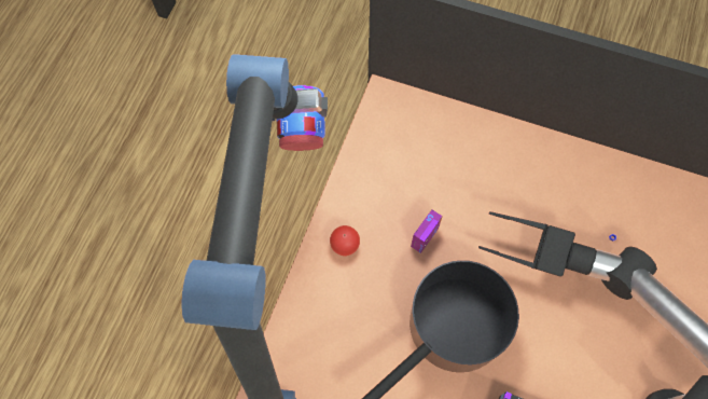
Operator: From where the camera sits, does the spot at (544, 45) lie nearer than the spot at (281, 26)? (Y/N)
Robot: Y.
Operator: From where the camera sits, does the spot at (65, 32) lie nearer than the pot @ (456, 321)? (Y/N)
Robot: N.
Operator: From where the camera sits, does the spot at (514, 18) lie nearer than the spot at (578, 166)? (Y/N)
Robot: Y.
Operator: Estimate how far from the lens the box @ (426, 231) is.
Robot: The box @ (426, 231) sits about 4.6 ft away.
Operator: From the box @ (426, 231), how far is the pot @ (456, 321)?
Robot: Around 0.6 ft.
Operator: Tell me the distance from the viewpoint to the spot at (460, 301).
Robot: Looks like 4.6 ft.
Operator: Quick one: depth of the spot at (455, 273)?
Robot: About 4.6 ft.
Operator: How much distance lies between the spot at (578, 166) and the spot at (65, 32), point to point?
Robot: It's about 6.2 ft.
